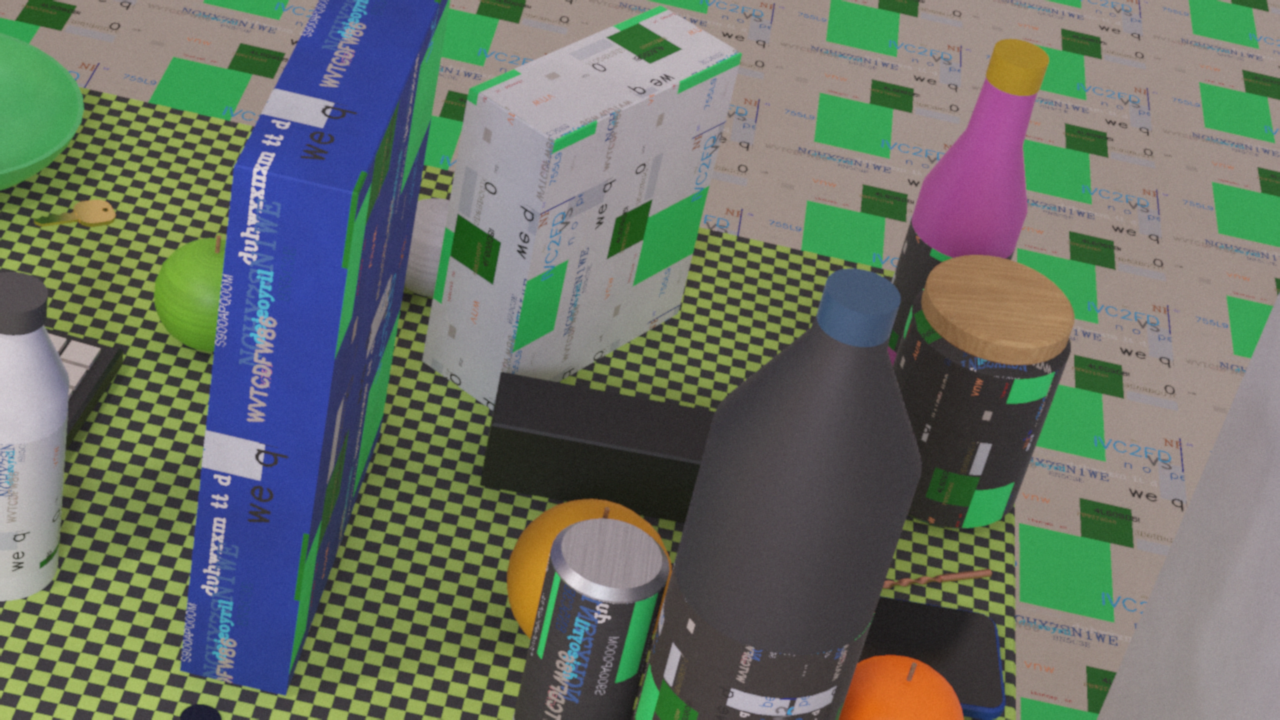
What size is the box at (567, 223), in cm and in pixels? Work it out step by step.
Physical size ≈ 19.8 cm
Opposite edges: (530, 376), (617, 24)
Size in pixels = sqrt((617 - 530)^2 + (376 - 24)^2) = 363 px
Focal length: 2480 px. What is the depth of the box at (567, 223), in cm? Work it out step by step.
Depth = focal length * physical size / size in pixels = 2480 * 19.8 / 363 = 135.3 cm
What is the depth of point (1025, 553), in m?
2.376
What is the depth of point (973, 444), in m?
1.317
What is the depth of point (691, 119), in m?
1.356
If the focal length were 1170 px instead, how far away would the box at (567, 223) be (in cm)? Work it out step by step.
Depth = focal length * physical size / size in pixels = 1170 * 19.8 / 363 = 63.8 cm
